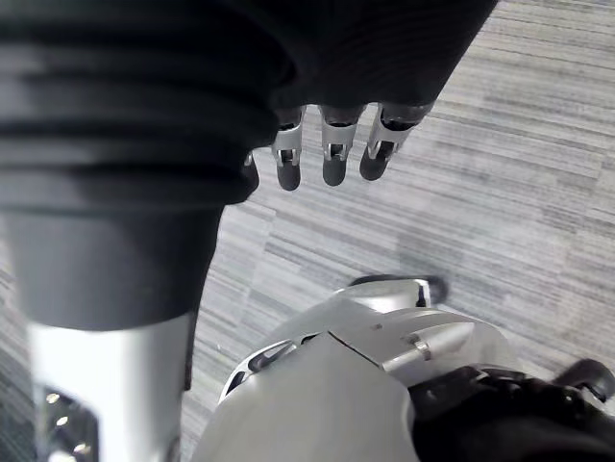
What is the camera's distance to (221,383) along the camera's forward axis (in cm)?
71.7

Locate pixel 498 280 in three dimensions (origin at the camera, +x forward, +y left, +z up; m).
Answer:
(0.488, -0.334, -0.065)

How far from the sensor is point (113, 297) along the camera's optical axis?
0.06 m

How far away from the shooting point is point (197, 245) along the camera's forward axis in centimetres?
6.2

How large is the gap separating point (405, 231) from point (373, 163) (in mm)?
399

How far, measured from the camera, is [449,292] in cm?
51.6

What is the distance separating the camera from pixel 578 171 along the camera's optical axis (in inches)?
17.69

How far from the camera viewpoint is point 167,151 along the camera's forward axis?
0.05m

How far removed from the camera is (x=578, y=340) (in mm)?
440

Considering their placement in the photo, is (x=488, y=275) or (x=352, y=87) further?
(x=488, y=275)

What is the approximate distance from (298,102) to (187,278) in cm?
5.9

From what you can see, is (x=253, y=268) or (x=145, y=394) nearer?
(x=145, y=394)

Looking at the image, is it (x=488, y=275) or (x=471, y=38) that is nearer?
(x=471, y=38)

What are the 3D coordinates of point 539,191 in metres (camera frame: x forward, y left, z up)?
(0.469, -0.389, 0.083)

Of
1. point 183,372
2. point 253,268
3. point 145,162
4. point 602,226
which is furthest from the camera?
point 253,268

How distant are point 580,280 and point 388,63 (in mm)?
562

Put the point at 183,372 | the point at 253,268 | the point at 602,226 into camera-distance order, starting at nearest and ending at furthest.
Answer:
the point at 183,372 < the point at 602,226 < the point at 253,268

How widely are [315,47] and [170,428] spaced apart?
0.314 ft

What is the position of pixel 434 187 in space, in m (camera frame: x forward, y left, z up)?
(0.529, -0.246, 0.100)

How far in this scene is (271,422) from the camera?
4.12 inches

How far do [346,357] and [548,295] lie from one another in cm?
50.0

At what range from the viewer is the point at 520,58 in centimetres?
47.9

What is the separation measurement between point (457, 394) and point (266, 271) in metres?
0.58
